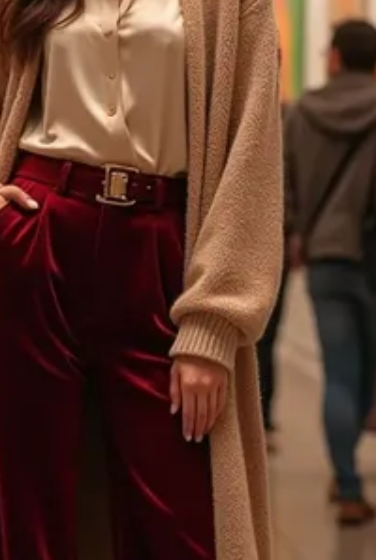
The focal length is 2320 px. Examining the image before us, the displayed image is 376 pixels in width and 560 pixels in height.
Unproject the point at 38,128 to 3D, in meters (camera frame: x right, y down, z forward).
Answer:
(-0.24, -0.24, 3.66)

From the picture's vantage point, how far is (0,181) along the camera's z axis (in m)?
3.64

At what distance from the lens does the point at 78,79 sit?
11.7 ft

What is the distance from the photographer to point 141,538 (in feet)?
11.7

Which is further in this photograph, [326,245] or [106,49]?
[326,245]

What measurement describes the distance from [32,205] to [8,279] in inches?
4.7

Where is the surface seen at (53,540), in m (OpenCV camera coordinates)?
(-0.21, 0.40, 3.59)

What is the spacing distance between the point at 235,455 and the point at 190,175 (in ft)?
1.42

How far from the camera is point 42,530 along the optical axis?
11.7 feet

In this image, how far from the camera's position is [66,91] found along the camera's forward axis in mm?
3584

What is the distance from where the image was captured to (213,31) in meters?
3.57

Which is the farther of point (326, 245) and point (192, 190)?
point (326, 245)

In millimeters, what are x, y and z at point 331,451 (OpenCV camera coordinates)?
(535, 640, 8638)

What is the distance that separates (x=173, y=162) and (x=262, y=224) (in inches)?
6.6

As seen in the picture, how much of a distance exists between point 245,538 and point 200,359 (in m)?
0.28

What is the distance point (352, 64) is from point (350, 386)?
118 cm

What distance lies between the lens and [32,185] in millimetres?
3609

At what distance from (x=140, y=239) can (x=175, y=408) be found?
0.87ft

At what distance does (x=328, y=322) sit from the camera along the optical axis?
8612 mm

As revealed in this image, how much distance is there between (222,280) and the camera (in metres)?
3.49

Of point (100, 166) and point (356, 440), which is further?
point (356, 440)
